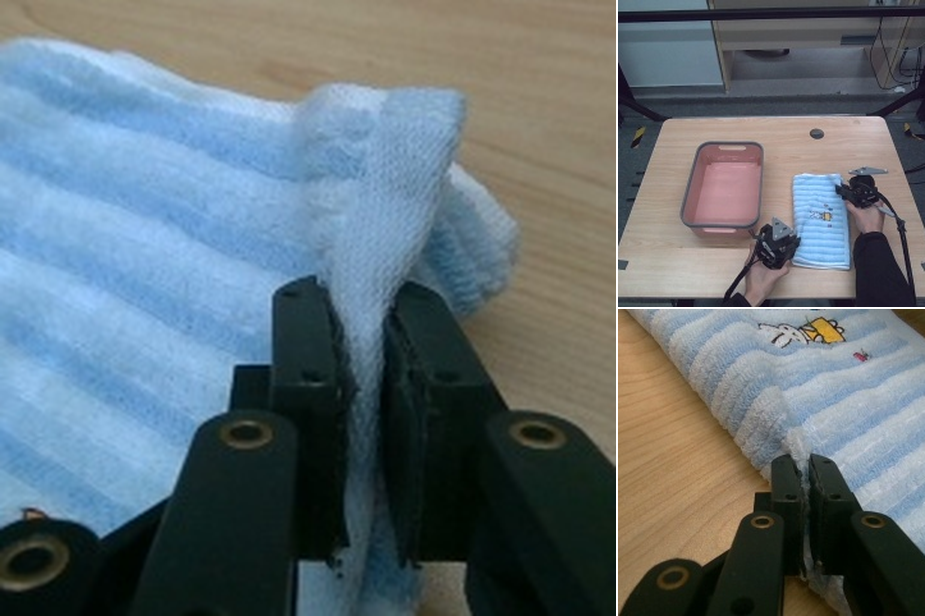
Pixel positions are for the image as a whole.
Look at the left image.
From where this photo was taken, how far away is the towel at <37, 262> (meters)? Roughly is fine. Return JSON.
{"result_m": 0.13}
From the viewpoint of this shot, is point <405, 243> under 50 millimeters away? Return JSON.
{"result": false}
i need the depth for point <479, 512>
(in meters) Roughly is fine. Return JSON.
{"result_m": 0.07}
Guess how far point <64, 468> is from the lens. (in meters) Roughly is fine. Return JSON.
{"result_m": 0.09}
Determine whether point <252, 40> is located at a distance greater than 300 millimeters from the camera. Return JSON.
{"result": false}
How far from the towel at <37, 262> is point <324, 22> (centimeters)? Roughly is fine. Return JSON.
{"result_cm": 11}
